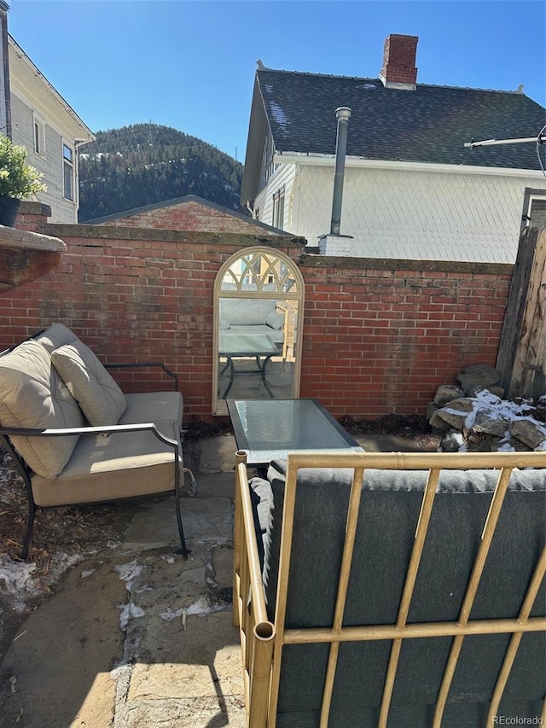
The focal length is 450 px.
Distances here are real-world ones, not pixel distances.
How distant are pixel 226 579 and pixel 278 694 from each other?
1134 millimetres

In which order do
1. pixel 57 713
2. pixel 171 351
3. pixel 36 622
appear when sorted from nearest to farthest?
pixel 57 713 → pixel 36 622 → pixel 171 351

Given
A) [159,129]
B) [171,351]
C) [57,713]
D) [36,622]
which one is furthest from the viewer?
[159,129]

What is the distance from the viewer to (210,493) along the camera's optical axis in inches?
119

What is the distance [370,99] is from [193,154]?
17.4m

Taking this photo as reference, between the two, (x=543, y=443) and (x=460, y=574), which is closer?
(x=460, y=574)

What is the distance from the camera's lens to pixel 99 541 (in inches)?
96.8

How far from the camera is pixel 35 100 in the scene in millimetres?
10797

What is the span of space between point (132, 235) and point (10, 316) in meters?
1.22

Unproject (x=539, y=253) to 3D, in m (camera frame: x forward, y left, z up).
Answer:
(3.82, -2.27, 0.94)

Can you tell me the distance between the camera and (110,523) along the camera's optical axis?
264 cm

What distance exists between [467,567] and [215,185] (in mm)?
26041

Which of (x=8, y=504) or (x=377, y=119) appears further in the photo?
(x=377, y=119)

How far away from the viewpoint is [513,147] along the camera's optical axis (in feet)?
30.5

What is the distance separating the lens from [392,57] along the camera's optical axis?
10.5 meters

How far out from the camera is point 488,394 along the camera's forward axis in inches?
157

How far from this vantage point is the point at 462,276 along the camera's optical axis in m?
4.23

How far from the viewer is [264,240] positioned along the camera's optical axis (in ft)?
12.9

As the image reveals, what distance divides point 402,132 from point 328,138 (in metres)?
1.79

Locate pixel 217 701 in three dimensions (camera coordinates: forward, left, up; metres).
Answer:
(1.58, 0.19, -1.19)

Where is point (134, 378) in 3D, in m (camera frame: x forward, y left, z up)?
(4.04, 1.25, -0.13)

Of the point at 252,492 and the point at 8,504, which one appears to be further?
the point at 8,504

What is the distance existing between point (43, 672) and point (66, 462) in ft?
3.04
